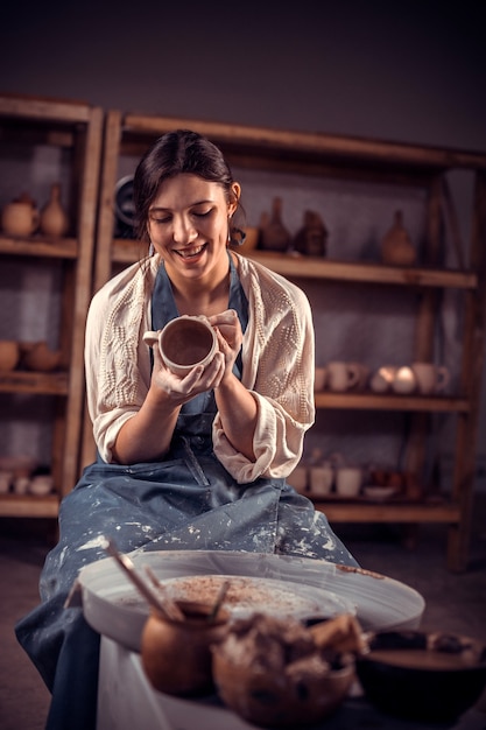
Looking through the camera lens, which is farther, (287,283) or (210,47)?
(210,47)

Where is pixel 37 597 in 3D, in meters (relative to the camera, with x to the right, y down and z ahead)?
(-0.76, 0.86, 3.12)

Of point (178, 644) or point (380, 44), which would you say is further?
point (380, 44)

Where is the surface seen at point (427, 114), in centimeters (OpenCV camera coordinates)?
(105, -142, 482)

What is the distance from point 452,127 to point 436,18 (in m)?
0.61

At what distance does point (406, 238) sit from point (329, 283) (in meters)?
0.49

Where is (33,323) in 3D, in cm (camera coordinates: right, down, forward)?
(-100, -20, 402)

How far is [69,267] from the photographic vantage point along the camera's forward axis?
390 cm

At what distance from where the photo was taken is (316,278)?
13.6ft

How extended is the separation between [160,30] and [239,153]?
0.85m

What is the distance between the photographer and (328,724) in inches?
33.2

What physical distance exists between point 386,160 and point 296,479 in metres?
1.54

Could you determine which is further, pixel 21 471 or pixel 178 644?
pixel 21 471

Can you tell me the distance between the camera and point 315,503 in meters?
3.84

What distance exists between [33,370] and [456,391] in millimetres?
2264

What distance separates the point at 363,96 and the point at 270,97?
0.53m

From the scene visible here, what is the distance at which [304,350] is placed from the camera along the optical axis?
6.56 ft

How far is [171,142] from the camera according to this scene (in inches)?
73.4

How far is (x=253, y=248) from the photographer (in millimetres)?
3789

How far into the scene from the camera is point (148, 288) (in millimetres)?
1987

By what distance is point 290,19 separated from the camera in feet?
14.9

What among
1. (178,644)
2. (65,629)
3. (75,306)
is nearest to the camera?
(178,644)

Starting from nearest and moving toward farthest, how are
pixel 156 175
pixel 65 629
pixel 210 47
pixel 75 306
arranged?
pixel 65 629
pixel 156 175
pixel 75 306
pixel 210 47
